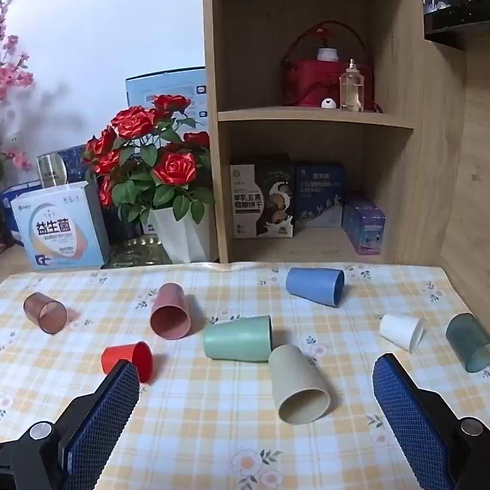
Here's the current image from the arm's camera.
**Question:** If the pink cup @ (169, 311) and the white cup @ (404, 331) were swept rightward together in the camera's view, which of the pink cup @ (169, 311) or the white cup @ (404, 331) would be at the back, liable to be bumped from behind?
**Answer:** the pink cup

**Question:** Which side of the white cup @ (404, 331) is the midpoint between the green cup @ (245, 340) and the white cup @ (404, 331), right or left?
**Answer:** left

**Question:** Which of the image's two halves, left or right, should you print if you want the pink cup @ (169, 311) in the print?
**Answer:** left

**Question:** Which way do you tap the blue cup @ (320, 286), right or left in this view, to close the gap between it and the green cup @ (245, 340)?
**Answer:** left

